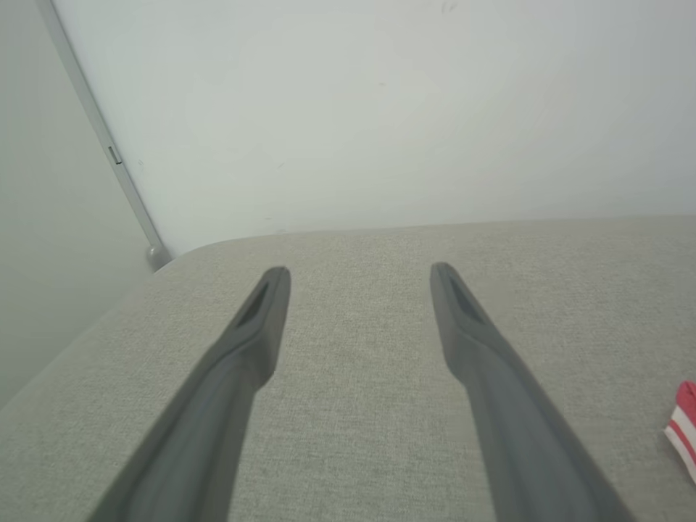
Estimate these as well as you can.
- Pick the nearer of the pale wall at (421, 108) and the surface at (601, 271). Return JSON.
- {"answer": "surface at (601, 271)"}
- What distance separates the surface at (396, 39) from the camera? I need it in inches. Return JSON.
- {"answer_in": 20.6}
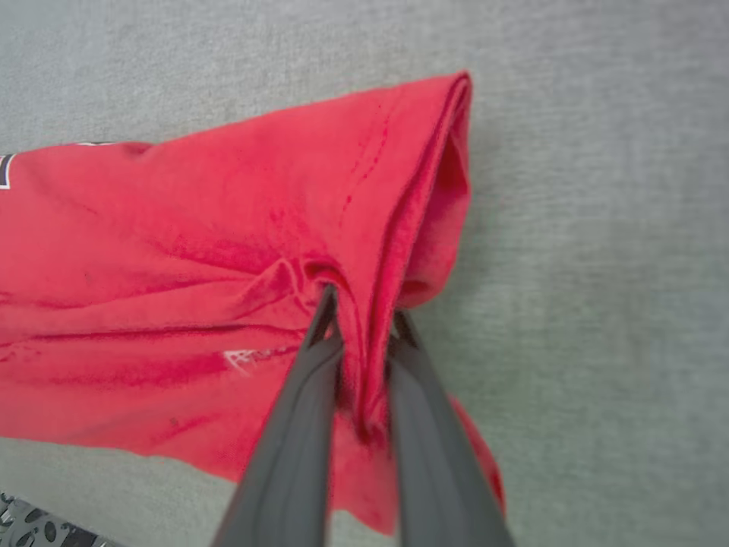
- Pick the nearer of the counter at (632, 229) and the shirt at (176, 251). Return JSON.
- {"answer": "counter"}
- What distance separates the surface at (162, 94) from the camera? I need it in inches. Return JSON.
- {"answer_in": 6.6}
